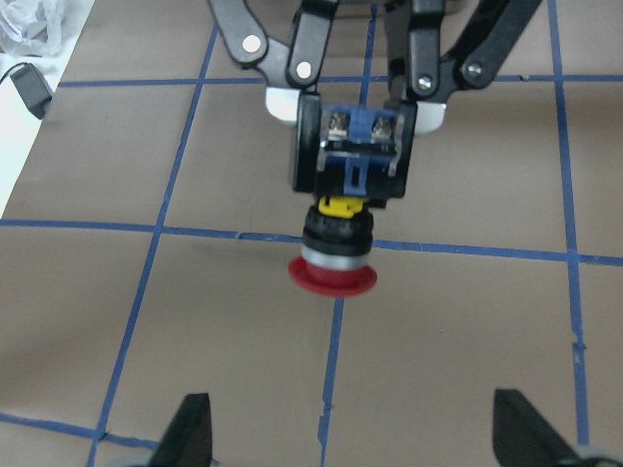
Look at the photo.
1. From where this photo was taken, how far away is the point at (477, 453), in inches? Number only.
16.9
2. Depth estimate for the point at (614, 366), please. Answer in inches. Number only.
17.2
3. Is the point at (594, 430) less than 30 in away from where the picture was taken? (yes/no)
Yes
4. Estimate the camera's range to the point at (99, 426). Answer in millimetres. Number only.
494
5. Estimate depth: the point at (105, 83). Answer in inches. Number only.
27.5
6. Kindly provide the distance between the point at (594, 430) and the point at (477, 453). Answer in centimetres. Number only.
10.8
